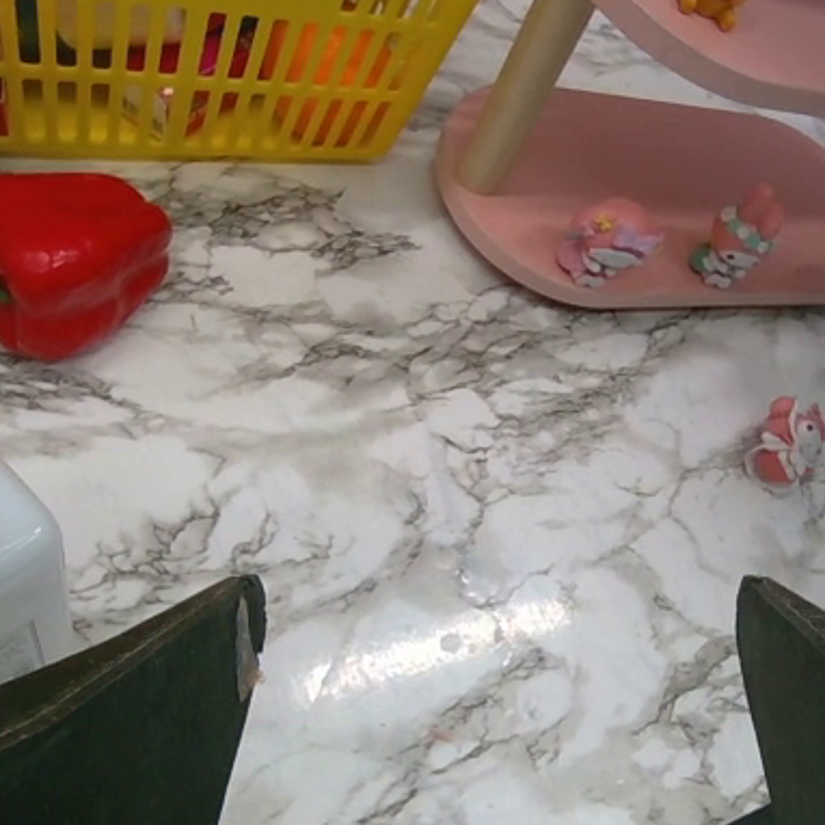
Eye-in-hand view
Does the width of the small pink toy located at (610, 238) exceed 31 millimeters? Yep
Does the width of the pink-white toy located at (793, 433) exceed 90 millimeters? Nope
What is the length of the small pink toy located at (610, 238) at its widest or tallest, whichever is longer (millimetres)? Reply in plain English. The real-world length of the small pink toy located at (610, 238) comes to approximately 63 millimeters.
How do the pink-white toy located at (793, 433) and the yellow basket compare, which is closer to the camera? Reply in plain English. Between the pink-white toy located at (793, 433) and the yellow basket, the one that comes first in depth is the yellow basket.
